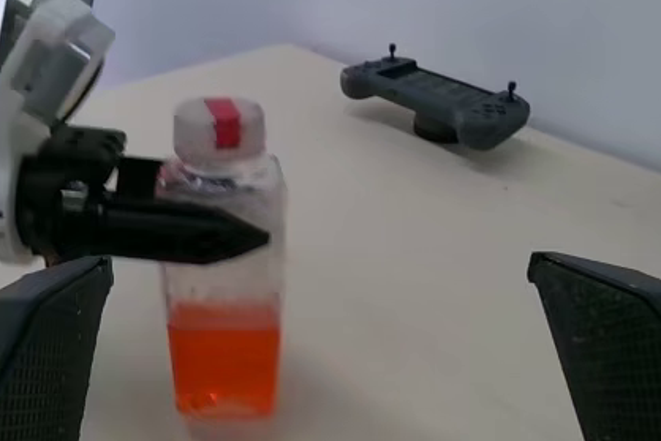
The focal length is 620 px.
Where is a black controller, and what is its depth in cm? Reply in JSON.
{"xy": [454, 113], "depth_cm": 61.3}
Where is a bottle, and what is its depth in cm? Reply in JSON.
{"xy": [223, 362], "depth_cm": 31.0}
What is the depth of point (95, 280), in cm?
9.5
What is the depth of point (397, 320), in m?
0.425
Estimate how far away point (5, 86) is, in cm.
25.8
